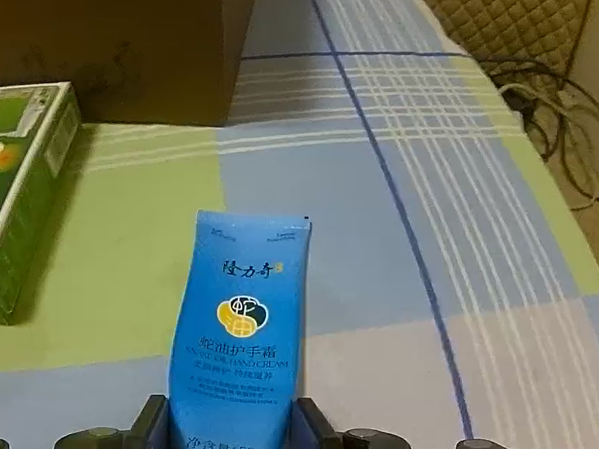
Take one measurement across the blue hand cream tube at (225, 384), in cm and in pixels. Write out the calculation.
Actual span ≈ 3.5 cm
Opposite edges: (169, 380), (295, 389)
Span in the image = √((295 - 169)² + (389 - 380)²) = 126 px
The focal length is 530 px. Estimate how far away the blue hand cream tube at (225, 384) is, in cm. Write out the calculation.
Depth = focal length × actual span / span in the image = 530 × 3.5 / 126 = 14.7 cm
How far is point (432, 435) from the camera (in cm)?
16.4
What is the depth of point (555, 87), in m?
0.70
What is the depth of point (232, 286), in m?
0.16
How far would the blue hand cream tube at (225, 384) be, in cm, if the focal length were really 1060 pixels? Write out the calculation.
Depth = focal length × actual span / span in the image = 1060 × 3.5 / 126 = 29.4 cm
